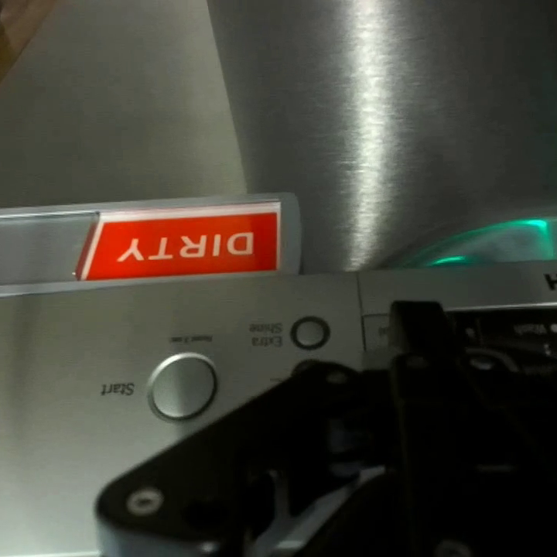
Which is the more faraway one, the red DIRTY sign near (184, 244) or the smaller Extra Shine button near (310, 332)?
Answer:
The red DIRTY sign, I'd say.
how wide would u say the round Start button near (182, 387) is
Measure in centimeters. No need to be exact.
Answer:
My estimate is 2 cm.
So how far is the red DIRTY sign near (184, 244) from the smaller Extra Shine button near (310, 332), in centimeters? No need to be exact.
Answer:
Around 7 cm, point to point.
